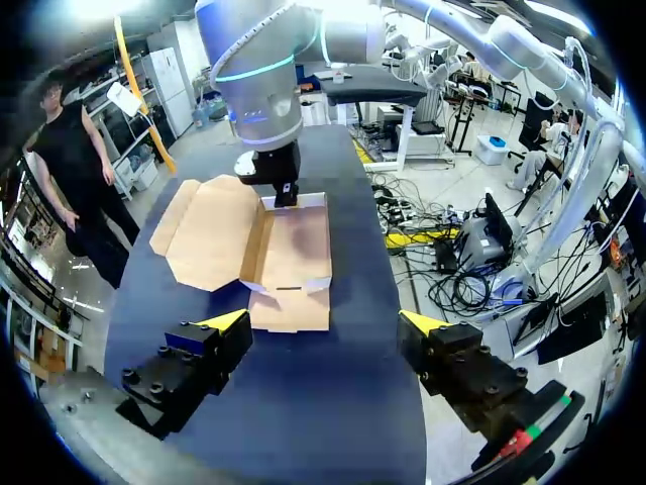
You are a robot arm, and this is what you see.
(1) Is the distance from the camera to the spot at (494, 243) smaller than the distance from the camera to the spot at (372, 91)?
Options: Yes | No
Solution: Yes
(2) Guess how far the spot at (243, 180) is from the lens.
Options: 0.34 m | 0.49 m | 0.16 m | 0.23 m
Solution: 0.34 m
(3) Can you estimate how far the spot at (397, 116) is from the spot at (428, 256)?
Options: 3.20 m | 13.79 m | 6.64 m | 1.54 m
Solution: 1.54 m
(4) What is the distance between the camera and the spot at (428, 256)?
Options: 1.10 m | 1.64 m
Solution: 1.10 m
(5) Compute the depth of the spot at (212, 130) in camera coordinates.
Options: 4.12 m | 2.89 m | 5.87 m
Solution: 2.89 m
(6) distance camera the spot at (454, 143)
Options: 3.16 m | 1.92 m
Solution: 1.92 m
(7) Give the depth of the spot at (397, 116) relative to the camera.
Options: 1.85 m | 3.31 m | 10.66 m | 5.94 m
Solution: 1.85 m
